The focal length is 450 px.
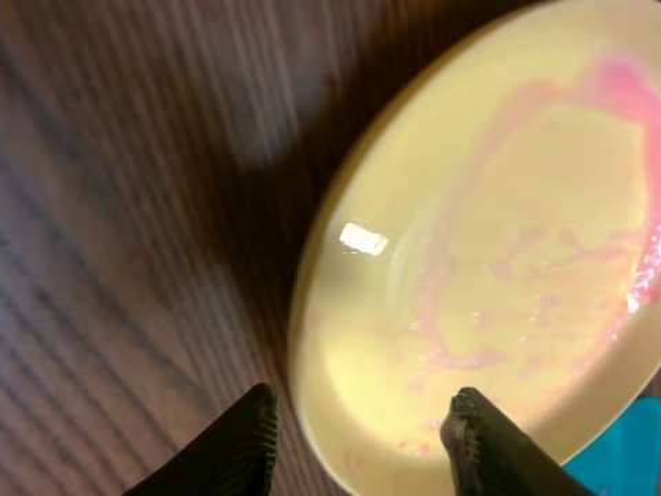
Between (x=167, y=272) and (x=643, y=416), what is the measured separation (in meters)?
0.27

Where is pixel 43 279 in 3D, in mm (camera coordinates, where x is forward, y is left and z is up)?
(109, 67, -7)

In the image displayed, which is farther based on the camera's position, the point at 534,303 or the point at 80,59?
the point at 534,303

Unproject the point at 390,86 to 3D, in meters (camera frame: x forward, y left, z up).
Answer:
(0.124, -0.017, 0.045)

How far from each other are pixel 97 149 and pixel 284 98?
45 millimetres

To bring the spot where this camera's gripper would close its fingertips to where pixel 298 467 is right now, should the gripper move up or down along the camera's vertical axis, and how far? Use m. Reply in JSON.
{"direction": "down", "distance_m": 0.047}

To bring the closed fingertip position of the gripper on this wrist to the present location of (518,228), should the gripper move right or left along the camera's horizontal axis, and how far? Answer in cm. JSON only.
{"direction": "right", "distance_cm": 6.0}

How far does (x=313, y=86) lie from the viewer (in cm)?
11.6

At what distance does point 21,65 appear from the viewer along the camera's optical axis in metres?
0.09

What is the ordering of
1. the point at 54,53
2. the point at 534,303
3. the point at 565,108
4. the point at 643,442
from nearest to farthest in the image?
the point at 54,53 → the point at 565,108 → the point at 534,303 → the point at 643,442

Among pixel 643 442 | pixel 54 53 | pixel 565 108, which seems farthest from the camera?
pixel 643 442

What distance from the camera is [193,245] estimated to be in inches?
4.70

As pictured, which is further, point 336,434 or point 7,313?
point 336,434

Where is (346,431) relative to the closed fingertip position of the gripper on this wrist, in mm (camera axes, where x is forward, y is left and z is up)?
(57, 1, -28)

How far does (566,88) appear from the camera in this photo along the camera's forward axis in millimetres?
133

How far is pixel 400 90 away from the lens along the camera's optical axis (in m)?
0.13

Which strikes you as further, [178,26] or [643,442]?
[643,442]

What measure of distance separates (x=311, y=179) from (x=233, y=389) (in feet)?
0.23

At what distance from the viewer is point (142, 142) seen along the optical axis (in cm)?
10.6

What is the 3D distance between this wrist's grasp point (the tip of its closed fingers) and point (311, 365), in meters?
0.04

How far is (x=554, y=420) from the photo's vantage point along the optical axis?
0.20m

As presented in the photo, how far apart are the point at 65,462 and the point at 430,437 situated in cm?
12.4

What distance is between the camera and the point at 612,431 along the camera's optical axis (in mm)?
250

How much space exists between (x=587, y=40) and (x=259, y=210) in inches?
4.15

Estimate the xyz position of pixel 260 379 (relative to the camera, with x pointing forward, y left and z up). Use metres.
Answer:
(0.144, 0.022, -0.042)

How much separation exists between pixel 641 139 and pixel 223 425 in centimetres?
16.5

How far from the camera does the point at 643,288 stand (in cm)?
18.6
